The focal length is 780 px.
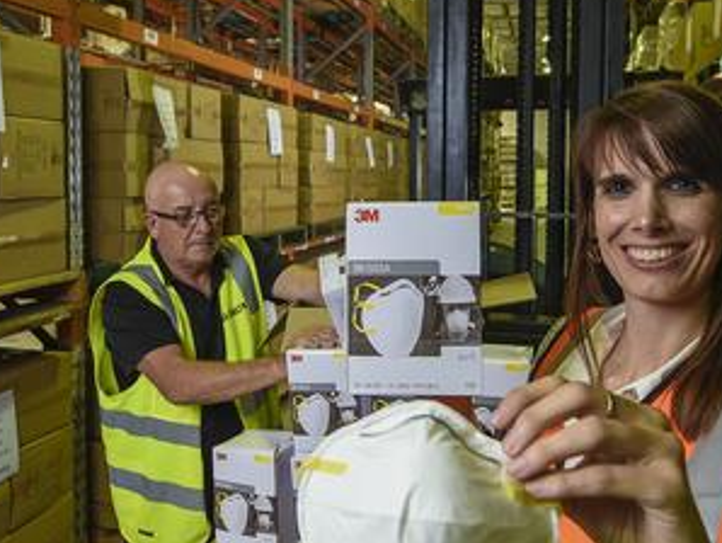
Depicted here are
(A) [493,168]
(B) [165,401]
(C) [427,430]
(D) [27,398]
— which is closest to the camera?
(C) [427,430]

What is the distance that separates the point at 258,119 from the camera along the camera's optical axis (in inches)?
207

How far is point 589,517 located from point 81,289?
336cm

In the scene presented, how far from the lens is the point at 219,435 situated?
2624mm

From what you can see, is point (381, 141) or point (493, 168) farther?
point (493, 168)

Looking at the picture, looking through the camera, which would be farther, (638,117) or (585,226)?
(585,226)

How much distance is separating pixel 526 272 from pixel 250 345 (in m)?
1.04

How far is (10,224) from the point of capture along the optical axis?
327cm

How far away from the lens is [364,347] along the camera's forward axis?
6.35 ft

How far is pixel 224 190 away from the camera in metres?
5.05

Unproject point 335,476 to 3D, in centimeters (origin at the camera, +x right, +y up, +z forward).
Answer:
(-2, -21, 82)

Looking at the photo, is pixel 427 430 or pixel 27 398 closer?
pixel 427 430

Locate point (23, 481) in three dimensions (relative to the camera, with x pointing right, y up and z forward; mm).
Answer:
(-1435, -897, 3553)

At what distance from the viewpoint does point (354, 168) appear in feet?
24.7

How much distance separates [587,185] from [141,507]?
1.93m

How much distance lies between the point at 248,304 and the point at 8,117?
1286 mm

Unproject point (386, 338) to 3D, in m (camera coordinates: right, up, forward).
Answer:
(0.07, -0.16, 1.92)

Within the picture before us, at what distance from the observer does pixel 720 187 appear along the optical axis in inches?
42.0

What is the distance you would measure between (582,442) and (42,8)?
343 cm

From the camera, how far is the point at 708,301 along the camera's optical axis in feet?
3.69

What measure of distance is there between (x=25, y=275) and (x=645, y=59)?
6.52 m

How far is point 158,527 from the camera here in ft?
8.39

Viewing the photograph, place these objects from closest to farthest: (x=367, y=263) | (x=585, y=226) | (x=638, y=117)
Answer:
1. (x=638, y=117)
2. (x=585, y=226)
3. (x=367, y=263)
